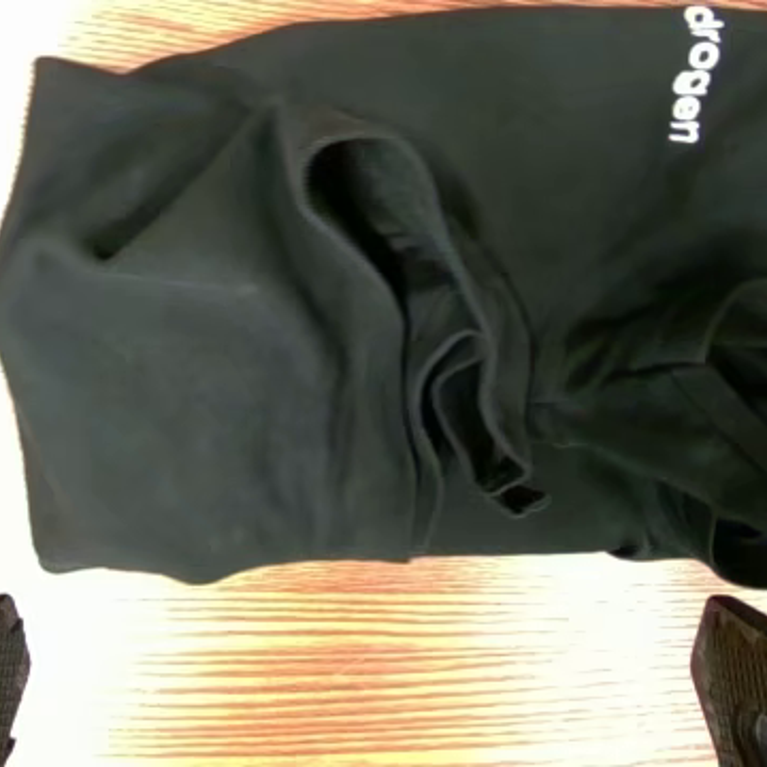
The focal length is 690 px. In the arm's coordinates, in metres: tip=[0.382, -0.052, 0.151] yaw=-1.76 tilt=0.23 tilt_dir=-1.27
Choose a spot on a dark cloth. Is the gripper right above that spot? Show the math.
Dark cloth: pixel (531, 280)
Going straight down, the gripper lands at: (273, 322)
Error right in the image: about 0.098 m
Error up in the image: about 0.014 m
Image right, in the arm's axes = (cos(yaw), sin(yaw)) = (cos(-1.76), sin(-1.76)) = (-0.188, -0.982)
Image up, in the arm's axes = (-sin(yaw), cos(yaw)) = (0.982, -0.188)
Move = error right * image right + error up * image up = 0.098 * (-0.188, -0.982) + 0.014 * (0.982, -0.188) = (-0.005, -0.099) m
New position = tip + move = (0.382, -0.052) + (-0.005, -0.099) = (0.377, -0.151) m
Length of the move = sqrt((-0.005)^2 + (-0.099)^2) = 0.099 m
Lined up (within 0.02 m)? 0.099 >= 0.02, so no
